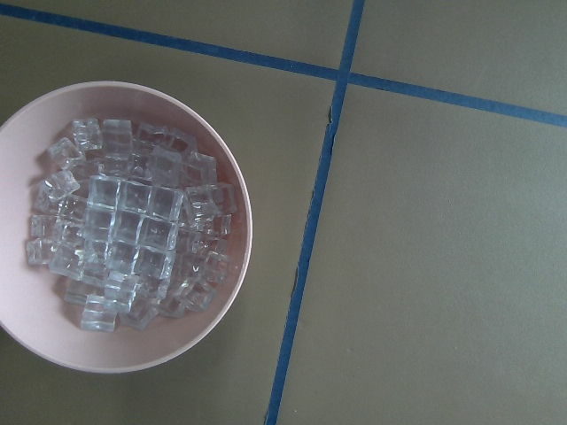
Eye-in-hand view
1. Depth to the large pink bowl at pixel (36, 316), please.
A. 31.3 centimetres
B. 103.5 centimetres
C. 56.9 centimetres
A.
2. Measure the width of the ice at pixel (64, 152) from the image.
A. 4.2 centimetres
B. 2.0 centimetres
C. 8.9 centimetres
B.
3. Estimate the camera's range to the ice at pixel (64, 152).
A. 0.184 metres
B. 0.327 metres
B.
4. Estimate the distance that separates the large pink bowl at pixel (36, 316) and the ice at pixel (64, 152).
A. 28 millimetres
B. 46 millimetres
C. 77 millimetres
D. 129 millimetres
D.
